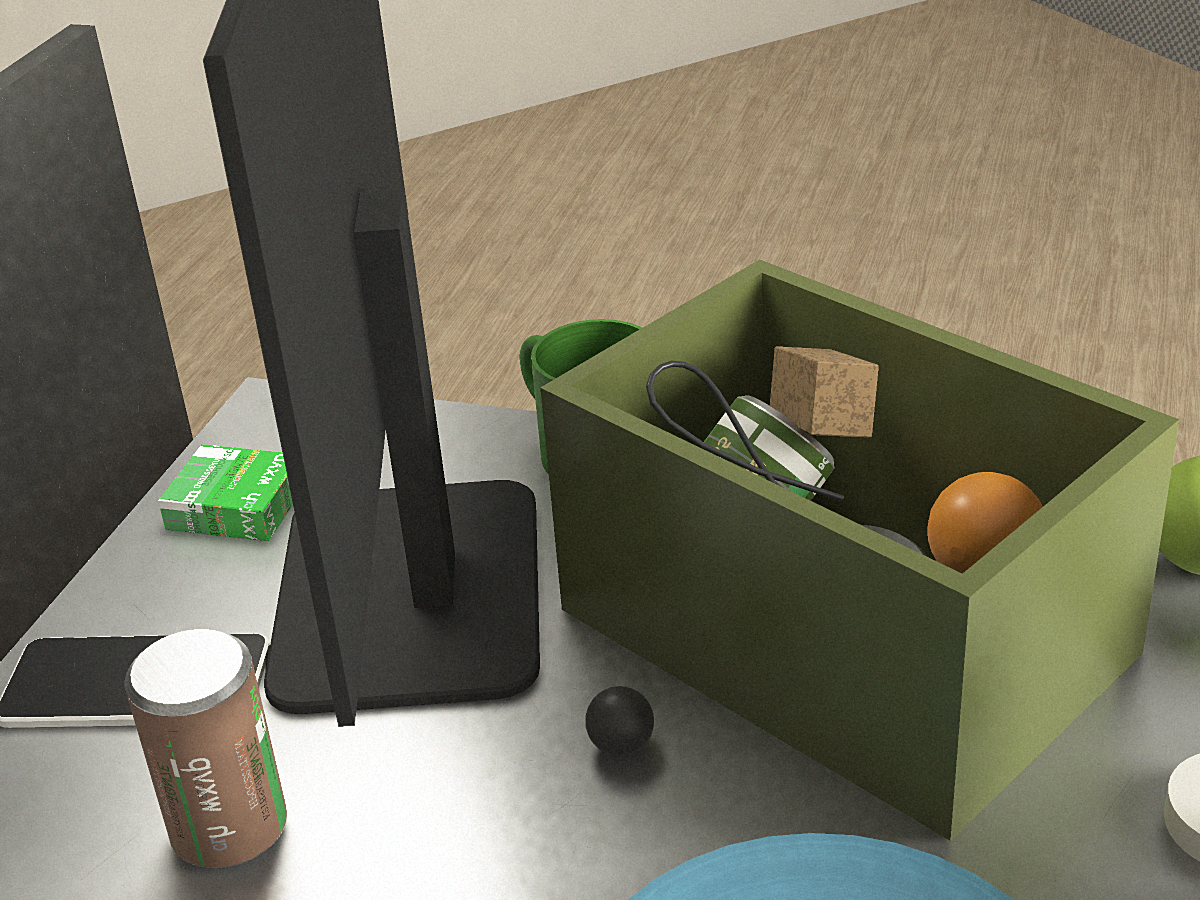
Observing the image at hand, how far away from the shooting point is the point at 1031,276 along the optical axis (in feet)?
10.816

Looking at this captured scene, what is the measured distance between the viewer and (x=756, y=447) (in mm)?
1017

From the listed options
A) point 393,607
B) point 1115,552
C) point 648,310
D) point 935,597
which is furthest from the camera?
point 648,310

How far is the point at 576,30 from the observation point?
408.2 cm

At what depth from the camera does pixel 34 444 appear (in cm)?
122.6

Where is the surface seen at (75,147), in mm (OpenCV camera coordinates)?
(-377, -218, 1231)

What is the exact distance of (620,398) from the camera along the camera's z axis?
1046 millimetres

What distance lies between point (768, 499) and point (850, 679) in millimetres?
110

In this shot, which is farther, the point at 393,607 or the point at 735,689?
the point at 393,607

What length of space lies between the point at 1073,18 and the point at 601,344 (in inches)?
138.17

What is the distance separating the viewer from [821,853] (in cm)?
90.0

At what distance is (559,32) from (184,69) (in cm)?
90.4

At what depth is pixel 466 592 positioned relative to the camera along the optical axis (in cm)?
110.9

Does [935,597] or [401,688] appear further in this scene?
[401,688]

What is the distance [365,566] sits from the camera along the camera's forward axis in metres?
0.901

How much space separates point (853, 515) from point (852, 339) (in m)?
0.136

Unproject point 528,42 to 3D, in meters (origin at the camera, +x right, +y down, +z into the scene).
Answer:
(-0.169, -0.961, 4.036)

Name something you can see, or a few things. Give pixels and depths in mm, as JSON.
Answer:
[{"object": "monitor", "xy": [358, 385], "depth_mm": 928}, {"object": "box", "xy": [824, 391], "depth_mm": 993}]
